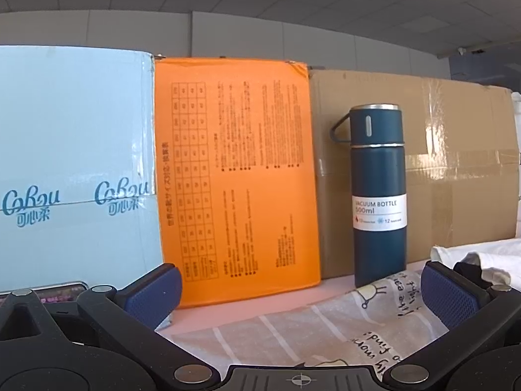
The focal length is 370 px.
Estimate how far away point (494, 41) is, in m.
4.891
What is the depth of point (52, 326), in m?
0.067
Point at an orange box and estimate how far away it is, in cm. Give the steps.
Location: (234, 122)
Endpoints: (228, 59), (243, 299)
Size in the image = √((243 − 228)² + (299 − 59)²) = 240 px
True size ≈ 28.2 cm
Distance = focal length × true size ÷ size in the image = 370 × 28.2 ÷ 240 = 43.5 cm
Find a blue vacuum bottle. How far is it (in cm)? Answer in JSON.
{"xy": [376, 124], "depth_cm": 40.6}
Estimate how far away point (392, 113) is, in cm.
41.0
